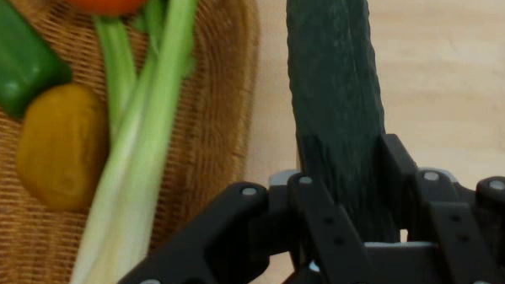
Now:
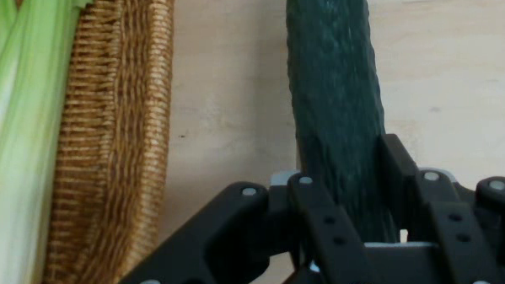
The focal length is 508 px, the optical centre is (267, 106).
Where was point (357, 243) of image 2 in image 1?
on the gripper
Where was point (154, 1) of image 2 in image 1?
[243, 88]
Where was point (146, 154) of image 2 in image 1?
hidden
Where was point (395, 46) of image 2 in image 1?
[405, 126]
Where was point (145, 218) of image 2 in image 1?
hidden
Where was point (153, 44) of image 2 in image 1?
[240, 118]
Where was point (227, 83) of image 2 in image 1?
[279, 139]
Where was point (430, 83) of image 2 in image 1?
[428, 156]
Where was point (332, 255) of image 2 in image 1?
on the gripper
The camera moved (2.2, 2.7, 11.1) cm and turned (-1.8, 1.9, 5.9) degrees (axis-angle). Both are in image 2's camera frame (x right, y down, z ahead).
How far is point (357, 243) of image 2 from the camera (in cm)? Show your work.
Same point in image 1: it moves with the camera, so can't triangulate
Estimated depth ~ 11.0 cm
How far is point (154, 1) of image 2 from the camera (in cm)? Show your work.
Same point in image 1: (243, 88)
Lens distortion: small
Corrected for the turn = (243, 88) rotated by (1.8, -1.9, -5.9) degrees = (224, 75)
Shift in y = 75 - 1 = 74 px
Pixels from centre = 75 - 106 = -31 px
Depth = (focal length * move down - pixels from centre * move ahead) / shift = (508 * 2.7 - (-31) * 11.1) / 74 = (1371.6 - (-344.1)) / 74 = 1715.7 / 74 = 23.2 cm
